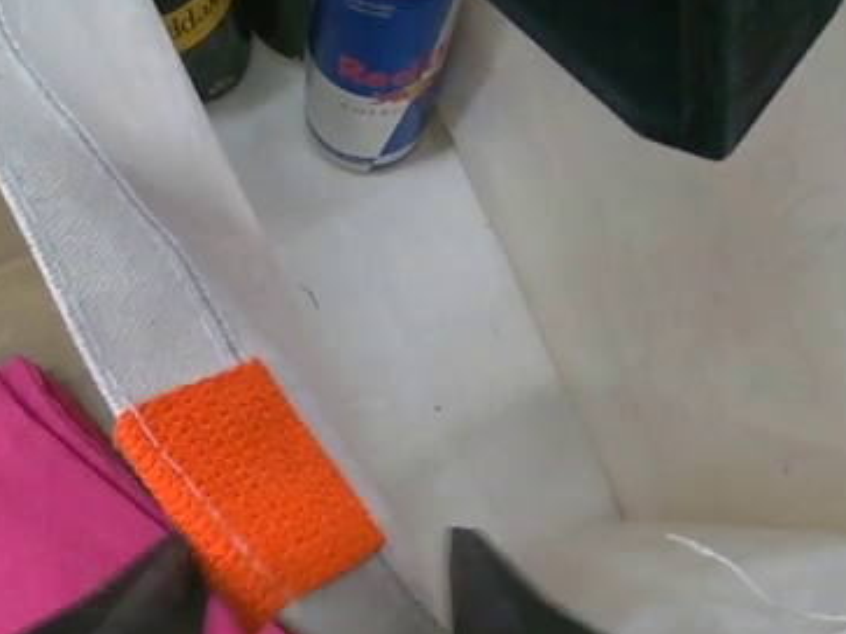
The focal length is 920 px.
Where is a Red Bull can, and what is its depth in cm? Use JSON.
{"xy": [388, 1], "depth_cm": 27.5}
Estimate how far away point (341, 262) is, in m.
0.39
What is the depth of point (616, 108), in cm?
8.6
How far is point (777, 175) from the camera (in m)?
0.21
